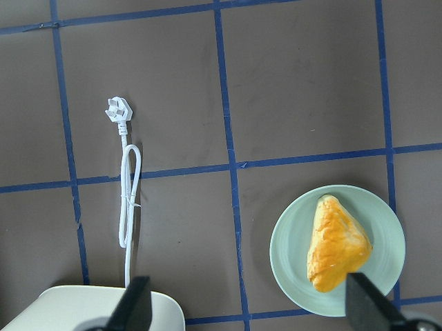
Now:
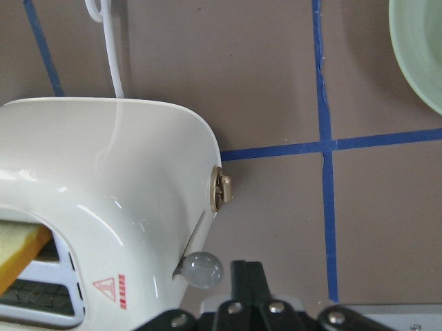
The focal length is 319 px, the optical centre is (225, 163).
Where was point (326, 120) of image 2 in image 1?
[245, 302]
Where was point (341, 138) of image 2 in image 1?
[253, 312]
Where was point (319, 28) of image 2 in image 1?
[239, 256]
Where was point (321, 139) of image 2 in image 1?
[243, 313]
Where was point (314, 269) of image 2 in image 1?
out of view
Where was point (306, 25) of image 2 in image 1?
[233, 254]
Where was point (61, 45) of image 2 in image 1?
[95, 254]
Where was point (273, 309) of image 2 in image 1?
on the gripper
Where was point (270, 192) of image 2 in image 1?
out of view
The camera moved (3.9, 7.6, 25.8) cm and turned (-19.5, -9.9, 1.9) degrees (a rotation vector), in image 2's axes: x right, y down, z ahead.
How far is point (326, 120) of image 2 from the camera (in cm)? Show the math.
Same point in image 1: (245, 302)
Lens distortion: small
With the camera's turn undone = (245, 302) rotated by (19.5, 9.9, -1.9) degrees = (301, 186)
Disparity in y = 186 − 120 = 66 px
Pixels from centre = 186 − 163 = 23 px
Depth = (focal length × move down − pixels from centre × move ahead) / disparity = (319 × 7.6 − 23 × 25.8) / 66 = (2424.4 − 593.4) / 66 = 1831 / 66 = 27.7 cm
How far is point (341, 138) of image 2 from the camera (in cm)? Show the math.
Same point in image 1: (253, 312)
Lens distortion: small
With the camera's turn undone = (253, 312) rotated by (19.5, 9.9, -1.9) degrees = (308, 194)
Disparity in y = 194 − 138 = 56 px
Pixels from centre = 194 − 163 = 31 px
Depth = (focal length × move down − pixels from centre × move ahead) / disparity = (319 × 7.6 − 31 × 25.8) / 56 = (2424.4 − 799.8) / 56 = 1624.6 / 56 = 29.0 cm
